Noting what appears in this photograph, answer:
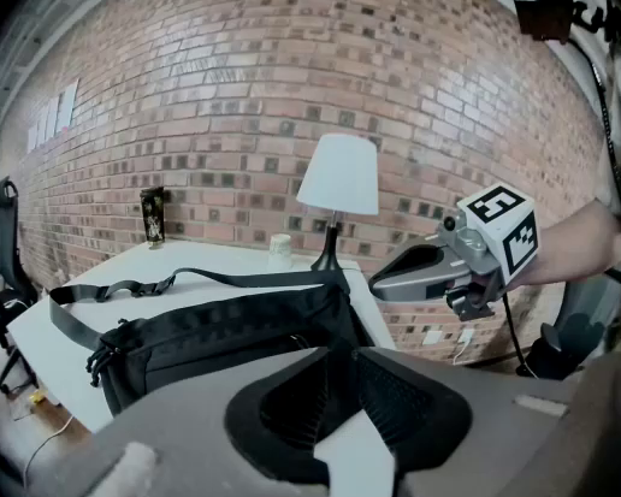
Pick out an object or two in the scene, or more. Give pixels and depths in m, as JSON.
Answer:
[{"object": "bag", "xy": [217, 336], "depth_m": 0.204}]

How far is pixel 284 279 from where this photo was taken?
1.422 ft

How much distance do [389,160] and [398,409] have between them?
0.63m

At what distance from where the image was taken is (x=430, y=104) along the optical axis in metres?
0.45

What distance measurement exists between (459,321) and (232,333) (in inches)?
40.63

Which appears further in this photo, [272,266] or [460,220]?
[272,266]

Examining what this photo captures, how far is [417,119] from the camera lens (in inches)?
18.62

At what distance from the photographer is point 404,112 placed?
1.544 feet

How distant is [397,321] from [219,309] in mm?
737

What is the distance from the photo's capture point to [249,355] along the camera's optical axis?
190 mm

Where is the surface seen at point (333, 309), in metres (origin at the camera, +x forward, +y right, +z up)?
(0.300, 0.039, -0.106)

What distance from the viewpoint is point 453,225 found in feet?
0.55

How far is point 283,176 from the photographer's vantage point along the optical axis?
56.4 cm

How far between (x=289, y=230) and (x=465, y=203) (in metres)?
0.52

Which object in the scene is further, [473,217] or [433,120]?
[433,120]

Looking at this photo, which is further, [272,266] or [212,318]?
[272,266]

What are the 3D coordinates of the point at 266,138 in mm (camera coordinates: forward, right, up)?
(530, -144, 343)

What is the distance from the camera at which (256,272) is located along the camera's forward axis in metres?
0.48
